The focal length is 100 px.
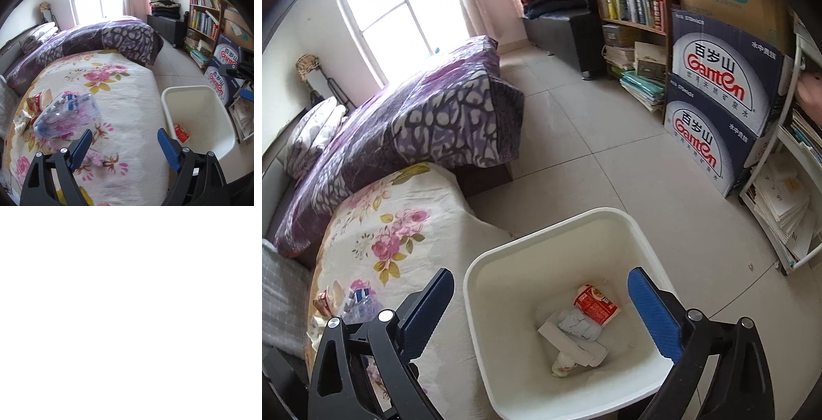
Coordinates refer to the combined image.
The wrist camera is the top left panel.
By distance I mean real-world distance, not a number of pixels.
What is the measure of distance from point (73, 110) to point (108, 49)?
36.5 cm

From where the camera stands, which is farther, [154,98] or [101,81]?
[101,81]

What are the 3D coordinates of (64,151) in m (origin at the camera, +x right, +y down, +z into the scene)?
(-0.052, 0.041, 0.065)

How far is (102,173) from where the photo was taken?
0.467ft

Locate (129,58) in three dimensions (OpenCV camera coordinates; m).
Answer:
(0.025, -0.259, 0.507)

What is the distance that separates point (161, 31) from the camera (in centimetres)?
113.0

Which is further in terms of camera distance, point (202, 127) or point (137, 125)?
point (202, 127)

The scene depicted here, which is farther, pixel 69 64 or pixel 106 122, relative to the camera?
pixel 69 64

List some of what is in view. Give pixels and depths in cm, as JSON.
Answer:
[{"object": "bed", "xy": [127, 101], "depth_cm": 22.8}, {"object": "plastic bottle", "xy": [68, 117], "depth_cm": 21.5}]

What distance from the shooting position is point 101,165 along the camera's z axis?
0.494 ft

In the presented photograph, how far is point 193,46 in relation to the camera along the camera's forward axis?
0.711m

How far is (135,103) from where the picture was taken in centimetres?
22.4

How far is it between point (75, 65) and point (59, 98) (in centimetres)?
19.2

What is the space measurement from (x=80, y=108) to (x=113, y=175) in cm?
17.2

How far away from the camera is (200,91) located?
245 mm

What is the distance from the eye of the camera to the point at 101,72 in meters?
0.297

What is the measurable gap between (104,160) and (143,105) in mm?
143

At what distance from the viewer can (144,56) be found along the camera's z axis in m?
0.447
